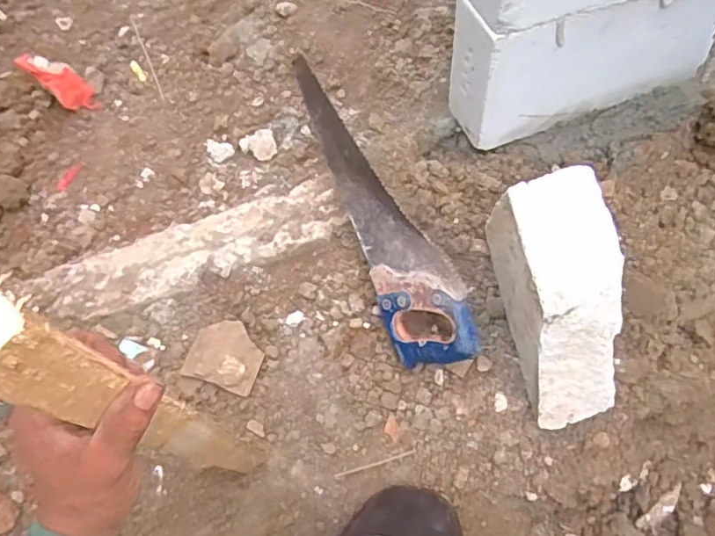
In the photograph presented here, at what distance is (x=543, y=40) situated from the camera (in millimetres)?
667

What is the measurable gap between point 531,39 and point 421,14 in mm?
397

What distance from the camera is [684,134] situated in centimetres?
84.8

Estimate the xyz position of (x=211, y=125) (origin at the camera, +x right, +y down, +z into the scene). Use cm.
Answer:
(-24.2, -23.8, 96.5)

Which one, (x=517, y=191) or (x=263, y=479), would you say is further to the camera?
(x=263, y=479)

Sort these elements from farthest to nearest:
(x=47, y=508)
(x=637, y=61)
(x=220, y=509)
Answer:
(x=637, y=61) > (x=220, y=509) > (x=47, y=508)

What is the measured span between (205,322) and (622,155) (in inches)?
25.59

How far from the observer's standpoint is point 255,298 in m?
0.824

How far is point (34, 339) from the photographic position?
0.266 metres

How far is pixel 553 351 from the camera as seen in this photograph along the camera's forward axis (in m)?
0.635

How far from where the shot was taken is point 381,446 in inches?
29.42

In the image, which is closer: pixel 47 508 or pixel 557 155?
pixel 47 508

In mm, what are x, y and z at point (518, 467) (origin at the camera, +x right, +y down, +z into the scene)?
(207, 256, 739)

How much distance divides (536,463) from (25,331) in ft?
2.135

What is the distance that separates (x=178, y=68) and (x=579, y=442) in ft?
2.890

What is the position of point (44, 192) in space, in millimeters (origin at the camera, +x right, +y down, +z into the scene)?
(-493, -119, 920)

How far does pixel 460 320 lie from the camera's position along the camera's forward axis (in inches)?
26.88

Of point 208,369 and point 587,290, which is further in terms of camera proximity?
point 208,369

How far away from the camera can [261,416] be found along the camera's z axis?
0.762 metres

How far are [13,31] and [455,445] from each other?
1.051 m

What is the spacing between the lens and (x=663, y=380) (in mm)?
742

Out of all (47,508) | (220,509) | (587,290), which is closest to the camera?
(47,508)

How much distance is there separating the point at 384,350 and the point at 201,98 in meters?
0.542
